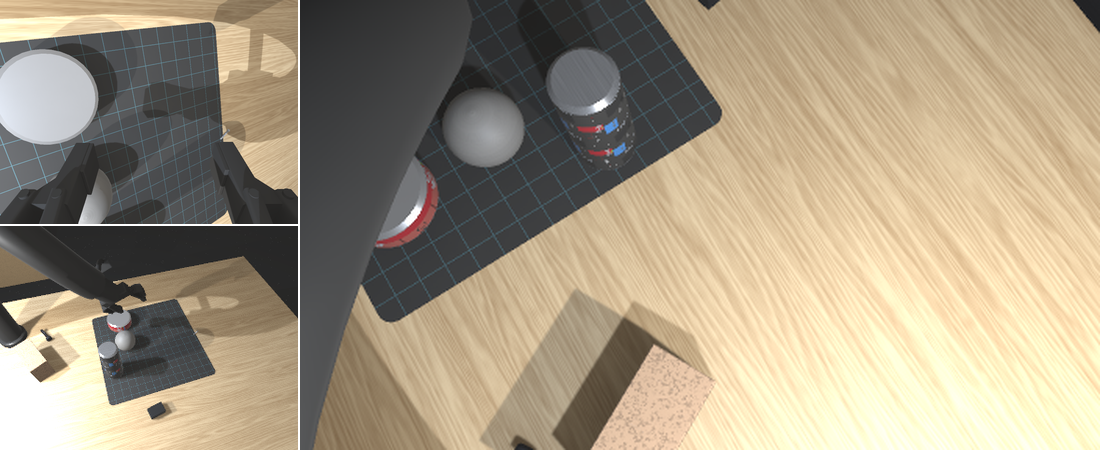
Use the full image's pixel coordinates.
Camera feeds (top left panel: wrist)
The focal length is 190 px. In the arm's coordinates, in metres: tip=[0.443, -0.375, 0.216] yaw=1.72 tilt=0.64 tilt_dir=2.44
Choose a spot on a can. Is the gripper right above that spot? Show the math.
Can: at (46, 96)
Spot straight below the gripper: (103, 118)
Gap right in the picture: about -0.057 m
Gap up in the picture: about 0.033 m
Picture right, in the arm's axes = (cos(yaw), sin(yaw)) = (cos(1.72), sin(1.72)) = (-0.149, 0.989)
Picture up, in the arm's axes = (-sin(yaw), cos(yaw)) = (-0.989, -0.149)
Move = gap right * picture right + gap up * picture up = -0.057 * (-0.149, 0.989) + 0.033 * (-0.989, -0.149) = (-0.024, -0.061) m
Goal = tip + move = (0.443, -0.375) + (-0.024, -0.061) = (0.419, -0.436) m
Length of the move = sqrt((-0.024)^2 + (-0.061)^2) = 0.066 m
Lined up (within 0.02 m)? 0.066 >= 0.02, so no
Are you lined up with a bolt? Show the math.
Bolt: at (224, 134)
Spot straight below the gripper: (103, 118)
Gap right in the picture: about 0.207 m
Gap up in the picture: about -0.051 m
Picture right, in the arm's axes = (cos(yaw), sin(yaw)) = (cos(1.72), sin(1.72)) = (-0.149, 0.989)
Picture up, in the arm's axes = (-sin(yaw), cos(yaw)) = (-0.989, -0.149)
Move = gap right * picture right + gap up * picture up = 0.207 * (-0.149, 0.989) + (-0.051) * (-0.989, -0.149) = (0.020, 0.212) m
Goal = tip + move = (0.443, -0.375) + (0.020, 0.212) = (0.463, -0.163) m
Length of the move = sqrt(0.020^2 + 0.212^2) = 0.213 m
Lined up (within 0.02 m)? 0.213 >= 0.02, so no
